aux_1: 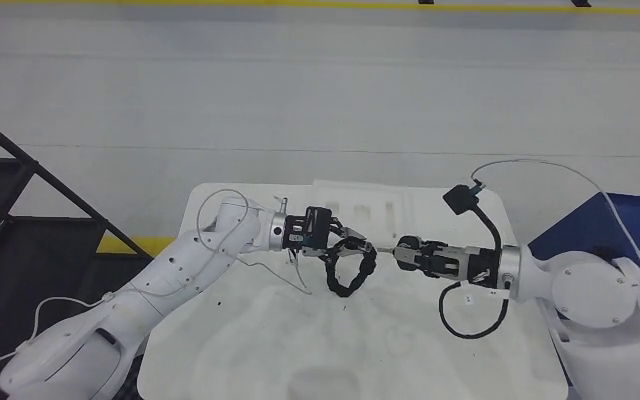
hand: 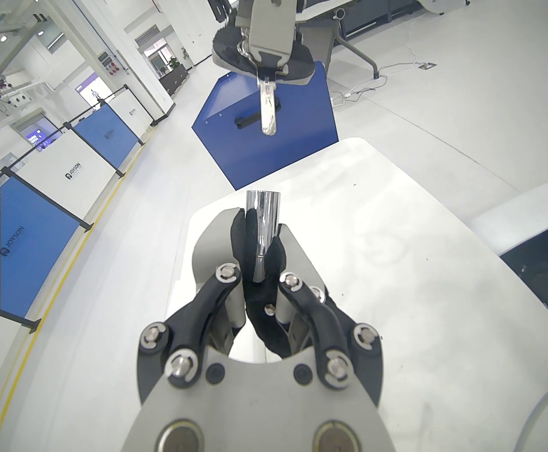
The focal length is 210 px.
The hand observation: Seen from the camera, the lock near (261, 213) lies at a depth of 0.11 metres.
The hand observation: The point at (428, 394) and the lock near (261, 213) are 0.30 metres apart.
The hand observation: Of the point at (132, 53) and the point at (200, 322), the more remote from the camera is the point at (132, 53).
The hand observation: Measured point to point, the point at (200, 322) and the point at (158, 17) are 8.03 metres apart.
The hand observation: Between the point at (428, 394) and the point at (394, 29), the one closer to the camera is the point at (428, 394).
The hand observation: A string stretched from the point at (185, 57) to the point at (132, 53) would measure 1.94 metres.
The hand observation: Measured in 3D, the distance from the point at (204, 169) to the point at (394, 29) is 3.39 metres.
